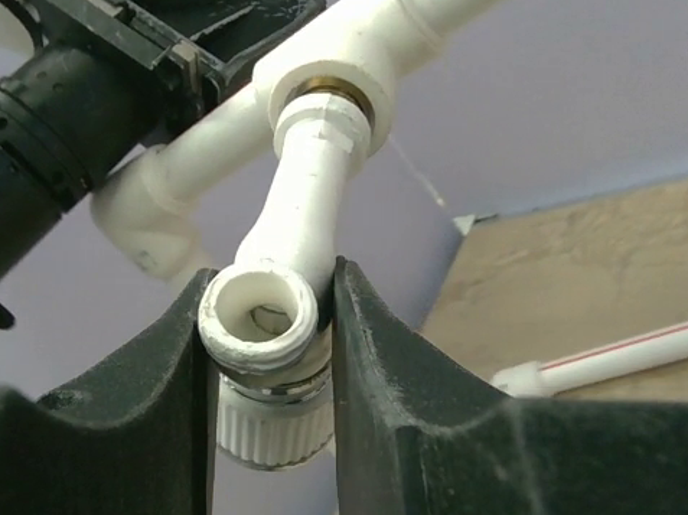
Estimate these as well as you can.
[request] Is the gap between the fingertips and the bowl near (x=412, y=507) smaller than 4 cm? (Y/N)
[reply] I'd need a view that shows the bowl, and this one doesn't.
